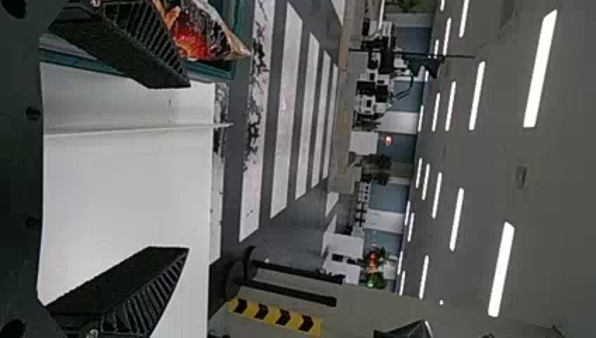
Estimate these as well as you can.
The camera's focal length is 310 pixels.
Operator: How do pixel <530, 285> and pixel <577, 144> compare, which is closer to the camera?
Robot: pixel <577, 144>
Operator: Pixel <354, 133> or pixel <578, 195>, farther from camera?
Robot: pixel <354, 133>
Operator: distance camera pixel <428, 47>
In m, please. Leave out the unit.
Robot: 13.11
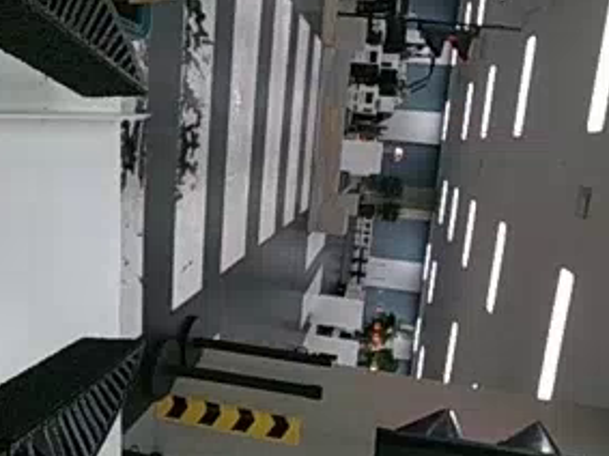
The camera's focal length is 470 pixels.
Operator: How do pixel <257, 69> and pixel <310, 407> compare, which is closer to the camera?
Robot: pixel <310, 407>
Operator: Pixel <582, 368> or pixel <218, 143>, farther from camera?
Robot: pixel <582, 368>
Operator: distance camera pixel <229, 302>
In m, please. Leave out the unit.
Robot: 3.63
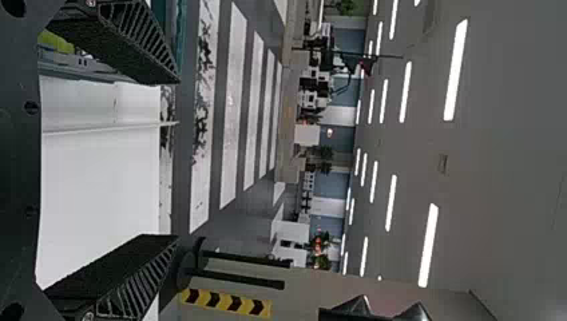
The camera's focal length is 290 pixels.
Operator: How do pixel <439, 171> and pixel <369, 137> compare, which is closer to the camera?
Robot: pixel <439, 171>
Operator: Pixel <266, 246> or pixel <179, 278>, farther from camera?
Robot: pixel <266, 246>
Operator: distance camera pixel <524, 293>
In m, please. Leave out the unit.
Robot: 2.17
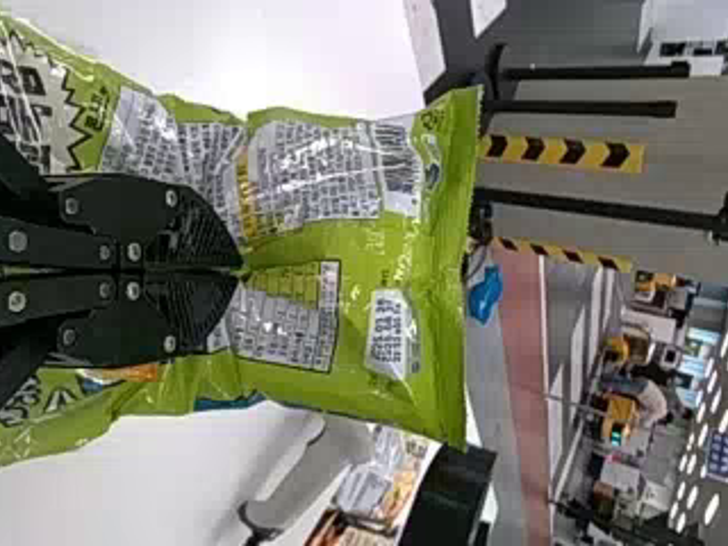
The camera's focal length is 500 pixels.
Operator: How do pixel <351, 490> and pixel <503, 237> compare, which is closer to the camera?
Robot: pixel <351, 490>
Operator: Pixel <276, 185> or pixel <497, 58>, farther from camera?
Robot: pixel <497, 58>
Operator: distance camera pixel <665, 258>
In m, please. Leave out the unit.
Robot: 2.31
